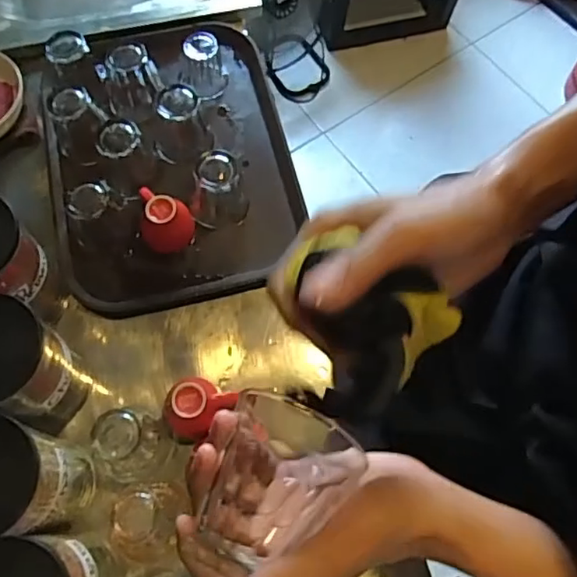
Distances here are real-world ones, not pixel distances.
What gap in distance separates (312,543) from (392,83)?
1.728 m

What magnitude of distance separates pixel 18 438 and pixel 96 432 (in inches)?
3.69

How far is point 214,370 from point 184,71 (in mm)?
421

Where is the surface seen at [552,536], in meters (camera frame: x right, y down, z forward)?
(0.140, 0.131, 0.323)

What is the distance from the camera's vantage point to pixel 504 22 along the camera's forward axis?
1863mm

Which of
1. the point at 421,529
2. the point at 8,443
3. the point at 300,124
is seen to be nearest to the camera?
the point at 421,529

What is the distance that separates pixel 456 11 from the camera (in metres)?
1.829

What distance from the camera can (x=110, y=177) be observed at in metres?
0.716

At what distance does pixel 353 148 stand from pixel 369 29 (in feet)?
1.393

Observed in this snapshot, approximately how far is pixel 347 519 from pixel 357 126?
1.567 m

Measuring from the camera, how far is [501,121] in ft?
5.927

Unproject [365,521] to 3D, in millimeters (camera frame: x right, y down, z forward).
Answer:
(37, 112, 288)

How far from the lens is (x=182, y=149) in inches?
29.10

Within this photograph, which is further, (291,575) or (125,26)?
(125,26)

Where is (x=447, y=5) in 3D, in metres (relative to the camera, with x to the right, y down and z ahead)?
(0.509, -0.914, 1.824)

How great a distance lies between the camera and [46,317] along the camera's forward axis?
25.46 inches

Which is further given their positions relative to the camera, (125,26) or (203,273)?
(125,26)

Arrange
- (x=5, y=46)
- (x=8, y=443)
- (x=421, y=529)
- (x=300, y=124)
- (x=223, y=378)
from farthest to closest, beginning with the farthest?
(x=300, y=124) > (x=5, y=46) > (x=223, y=378) > (x=8, y=443) > (x=421, y=529)

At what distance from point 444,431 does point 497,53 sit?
1.745 meters

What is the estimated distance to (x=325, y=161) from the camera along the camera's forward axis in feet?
5.393

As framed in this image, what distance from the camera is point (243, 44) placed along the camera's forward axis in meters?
0.796

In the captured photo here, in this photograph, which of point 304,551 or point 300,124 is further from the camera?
point 300,124

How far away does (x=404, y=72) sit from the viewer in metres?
1.798
